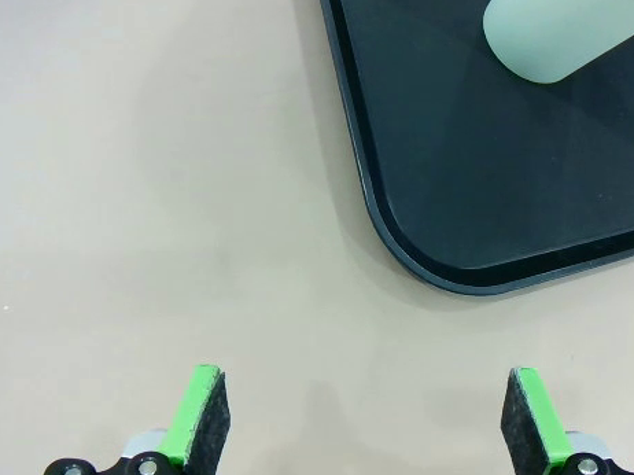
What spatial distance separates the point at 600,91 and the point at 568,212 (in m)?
0.091

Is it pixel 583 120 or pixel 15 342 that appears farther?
pixel 583 120

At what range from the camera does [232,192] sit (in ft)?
0.815

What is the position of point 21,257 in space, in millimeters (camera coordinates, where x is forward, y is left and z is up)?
(232, 158, -10)

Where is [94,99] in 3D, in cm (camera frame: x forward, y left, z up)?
(24.8, 12.4, 7.5)

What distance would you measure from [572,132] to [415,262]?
0.446ft

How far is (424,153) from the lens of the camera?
25.6 centimetres

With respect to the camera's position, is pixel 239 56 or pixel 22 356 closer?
pixel 22 356

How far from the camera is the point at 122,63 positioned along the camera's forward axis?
0.252 m

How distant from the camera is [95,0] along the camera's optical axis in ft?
0.840

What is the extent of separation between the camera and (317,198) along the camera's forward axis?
0.828 ft

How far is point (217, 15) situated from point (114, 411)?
22.0 cm

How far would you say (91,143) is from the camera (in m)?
0.244

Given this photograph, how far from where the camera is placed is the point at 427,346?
0.246 metres

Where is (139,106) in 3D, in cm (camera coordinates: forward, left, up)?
(25.0, 9.7, 7.0)

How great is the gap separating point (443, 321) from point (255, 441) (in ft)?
0.373

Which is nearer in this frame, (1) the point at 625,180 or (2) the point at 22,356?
(2) the point at 22,356

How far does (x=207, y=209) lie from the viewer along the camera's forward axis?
24.6cm

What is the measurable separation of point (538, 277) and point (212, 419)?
0.634ft

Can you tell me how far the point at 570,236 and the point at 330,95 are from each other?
0.516 feet

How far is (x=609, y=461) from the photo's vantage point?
8.1 centimetres
